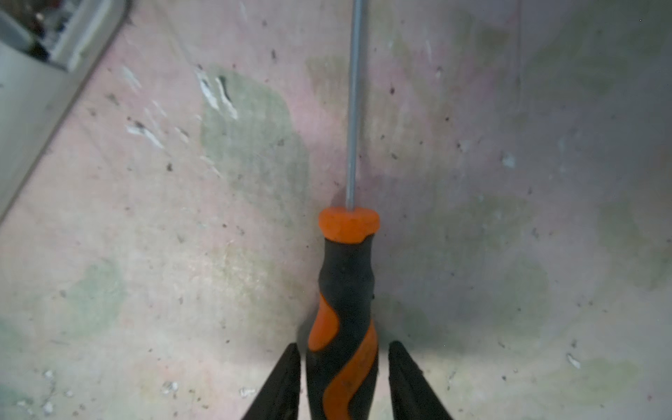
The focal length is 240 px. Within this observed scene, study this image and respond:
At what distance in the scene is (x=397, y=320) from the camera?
99 mm

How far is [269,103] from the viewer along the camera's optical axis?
0.075 metres

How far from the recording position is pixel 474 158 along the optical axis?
3.29 inches

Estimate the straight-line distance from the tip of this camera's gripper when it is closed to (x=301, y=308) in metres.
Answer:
0.023

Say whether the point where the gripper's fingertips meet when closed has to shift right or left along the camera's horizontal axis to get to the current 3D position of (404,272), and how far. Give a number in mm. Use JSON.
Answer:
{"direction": "right", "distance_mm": 26}

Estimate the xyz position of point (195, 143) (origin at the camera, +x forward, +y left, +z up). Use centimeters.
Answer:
(7.7, 4.7, 2.3)

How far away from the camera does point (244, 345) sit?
9.7cm

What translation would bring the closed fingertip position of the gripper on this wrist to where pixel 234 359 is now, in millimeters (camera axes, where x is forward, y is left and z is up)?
(4, 44, -4)

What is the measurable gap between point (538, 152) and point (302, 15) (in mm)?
90

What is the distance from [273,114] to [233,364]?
9.4 cm

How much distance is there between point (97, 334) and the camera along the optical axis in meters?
0.092

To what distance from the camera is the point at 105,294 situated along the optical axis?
0.288 feet

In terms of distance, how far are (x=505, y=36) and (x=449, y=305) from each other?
0.090 metres

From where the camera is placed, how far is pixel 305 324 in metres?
0.097

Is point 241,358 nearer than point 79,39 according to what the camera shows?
No

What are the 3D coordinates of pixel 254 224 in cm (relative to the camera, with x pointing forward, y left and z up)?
(8.5, 3.1, -0.2)

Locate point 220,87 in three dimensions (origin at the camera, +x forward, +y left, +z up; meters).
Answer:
(0.073, 0.037, 0.038)

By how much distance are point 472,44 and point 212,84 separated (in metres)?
0.082

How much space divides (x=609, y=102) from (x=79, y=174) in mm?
179

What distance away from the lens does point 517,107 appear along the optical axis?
8.0 centimetres

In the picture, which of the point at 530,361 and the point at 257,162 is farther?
the point at 530,361

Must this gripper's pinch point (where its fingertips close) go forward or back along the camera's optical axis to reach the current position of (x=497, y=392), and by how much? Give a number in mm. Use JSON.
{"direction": "forward", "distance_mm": 18}

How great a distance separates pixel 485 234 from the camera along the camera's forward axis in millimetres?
91

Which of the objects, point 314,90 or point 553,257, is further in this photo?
point 553,257
